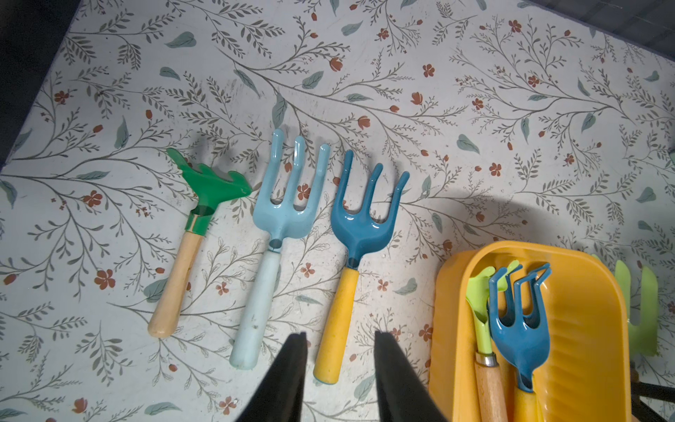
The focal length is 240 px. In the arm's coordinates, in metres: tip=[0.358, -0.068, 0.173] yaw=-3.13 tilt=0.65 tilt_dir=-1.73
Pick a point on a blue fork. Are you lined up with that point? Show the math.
Blue fork: at (364, 235)
Where the gripper would land if it went straight down: (318, 289)
Error right in the image ~ 0.048 m
Error up in the image ~ 0.053 m
Image right, in the arm's axes = (cos(yaw), sin(yaw)) = (cos(-3.13), sin(-3.13)) = (-1.000, -0.012)
Image up, in the arm's axes = (-sin(yaw), cos(yaw)) = (0.012, -1.000)
Move = error right * image right + error up * image up = 0.048 * (-1.000, -0.012) + 0.053 * (0.012, -1.000) = (-0.047, -0.054) m
Target = tip + move = (0.358, -0.068) + (-0.047, -0.054) = (0.311, -0.122) m
Length of the move = sqrt((-0.047)**2 + (-0.054)**2) = 0.072 m
Lined up (within 0.02 m)? 0.072 >= 0.02, so no
